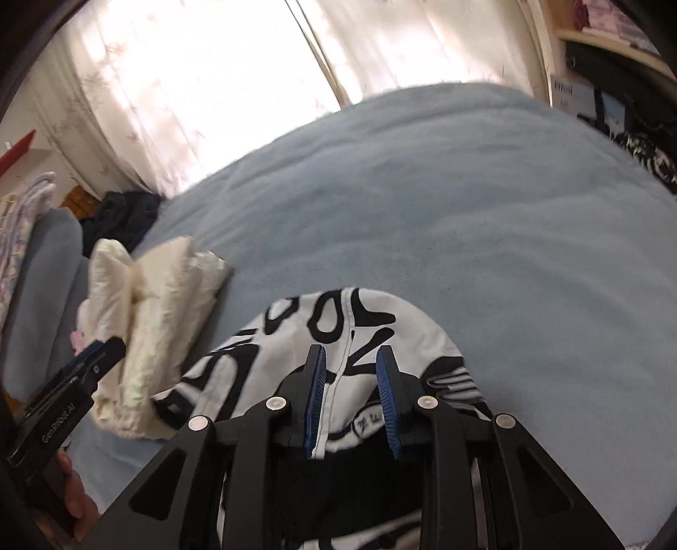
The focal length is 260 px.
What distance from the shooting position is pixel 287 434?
2.66 inches

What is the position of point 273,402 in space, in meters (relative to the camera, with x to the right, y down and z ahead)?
(-0.023, 0.037, 0.076)

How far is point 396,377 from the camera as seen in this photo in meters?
0.09

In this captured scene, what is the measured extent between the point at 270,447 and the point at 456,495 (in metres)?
0.05

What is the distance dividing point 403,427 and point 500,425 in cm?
3.2

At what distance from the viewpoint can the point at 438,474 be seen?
0.05 metres

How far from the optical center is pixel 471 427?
69mm

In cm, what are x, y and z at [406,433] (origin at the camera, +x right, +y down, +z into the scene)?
(1.9, 4.4, 6.9)

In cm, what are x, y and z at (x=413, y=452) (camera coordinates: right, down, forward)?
(2.1, 4.9, 6.6)

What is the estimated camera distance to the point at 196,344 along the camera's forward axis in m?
0.28

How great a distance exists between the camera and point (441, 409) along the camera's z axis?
0.238ft

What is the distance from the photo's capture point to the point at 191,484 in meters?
0.04

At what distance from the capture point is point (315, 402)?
82 millimetres

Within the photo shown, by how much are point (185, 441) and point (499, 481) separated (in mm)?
90

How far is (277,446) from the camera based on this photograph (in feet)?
0.21
